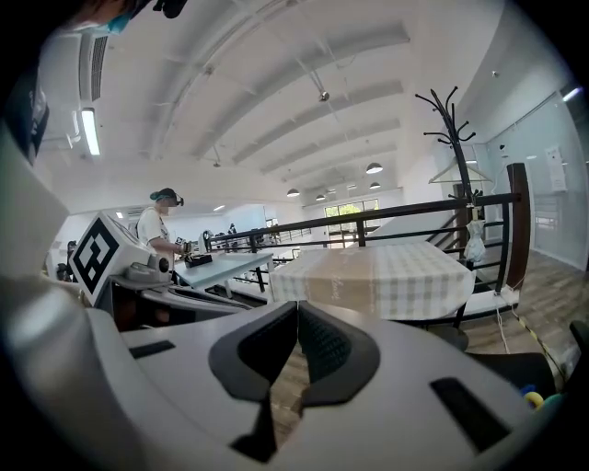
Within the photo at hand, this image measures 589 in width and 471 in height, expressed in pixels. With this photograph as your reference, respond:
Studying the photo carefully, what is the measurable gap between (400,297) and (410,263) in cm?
19.1

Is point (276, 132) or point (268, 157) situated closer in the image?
point (276, 132)

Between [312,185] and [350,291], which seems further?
[312,185]

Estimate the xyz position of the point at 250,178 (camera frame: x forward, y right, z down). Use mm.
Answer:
(5026, -1804, -2095)

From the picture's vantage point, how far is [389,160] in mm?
4302

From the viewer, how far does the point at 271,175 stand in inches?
209.90

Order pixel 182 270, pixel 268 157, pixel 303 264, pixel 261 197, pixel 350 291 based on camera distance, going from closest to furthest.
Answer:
1. pixel 350 291
2. pixel 303 264
3. pixel 182 270
4. pixel 268 157
5. pixel 261 197

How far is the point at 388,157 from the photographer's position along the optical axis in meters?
4.20

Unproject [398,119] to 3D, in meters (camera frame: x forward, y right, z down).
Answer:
(2.657, 2.774, -3.129)

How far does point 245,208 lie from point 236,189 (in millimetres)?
1210

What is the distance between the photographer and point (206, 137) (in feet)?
8.93

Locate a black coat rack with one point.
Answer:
(450, 120)

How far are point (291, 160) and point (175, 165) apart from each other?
3.72 m

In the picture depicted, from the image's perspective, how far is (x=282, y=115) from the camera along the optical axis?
2.77 m

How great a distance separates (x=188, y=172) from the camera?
3.53 metres

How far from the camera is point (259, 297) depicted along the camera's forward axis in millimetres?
1614

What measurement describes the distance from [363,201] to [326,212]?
1701mm

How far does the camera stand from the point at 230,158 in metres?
4.02
